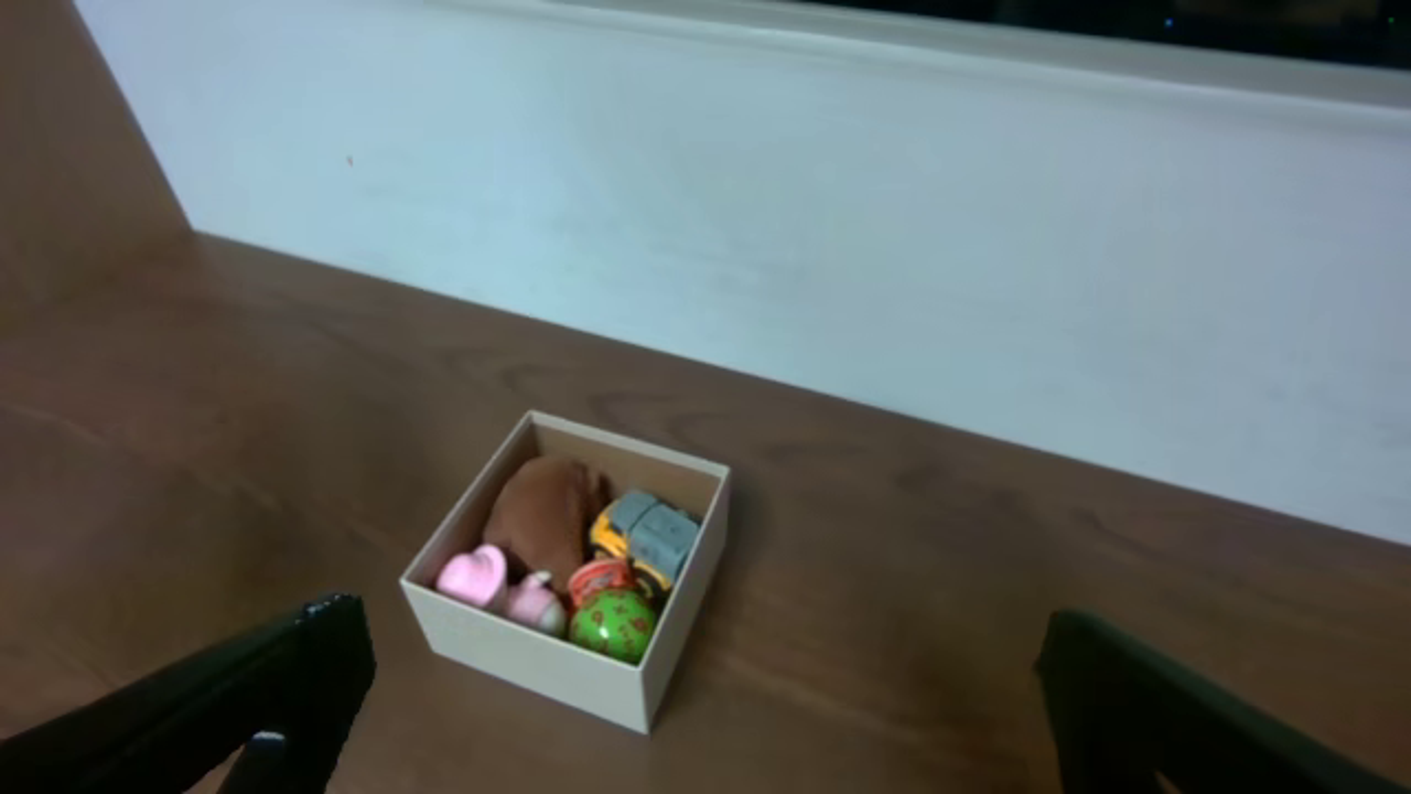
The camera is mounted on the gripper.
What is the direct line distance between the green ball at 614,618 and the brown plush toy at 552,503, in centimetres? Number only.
11.1
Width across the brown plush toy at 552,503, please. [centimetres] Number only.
7.7
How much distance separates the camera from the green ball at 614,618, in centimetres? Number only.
52.5
